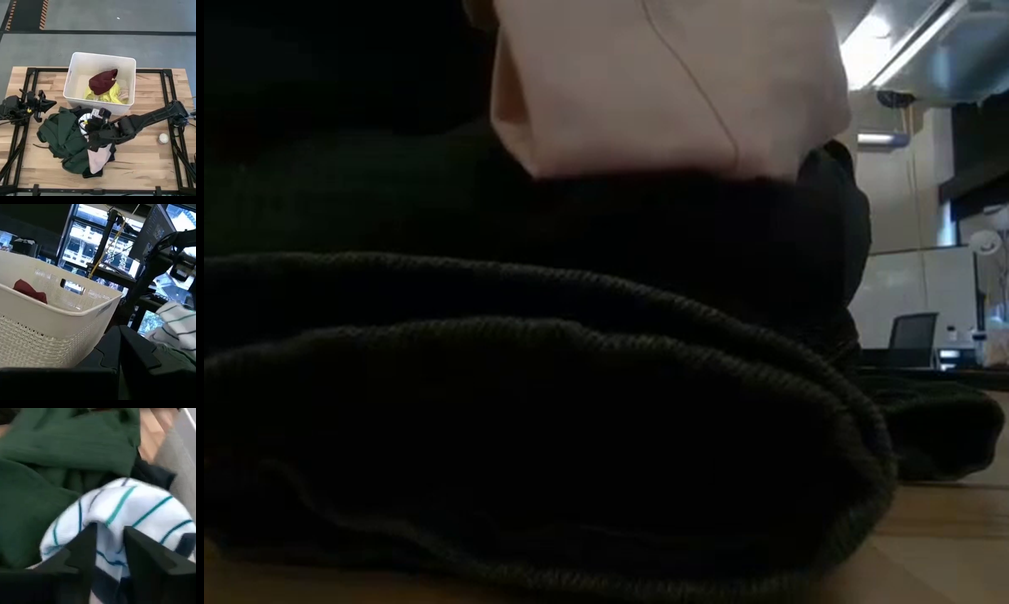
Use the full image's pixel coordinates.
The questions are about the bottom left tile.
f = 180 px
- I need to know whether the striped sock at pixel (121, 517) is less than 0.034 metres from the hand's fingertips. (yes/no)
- Yes.
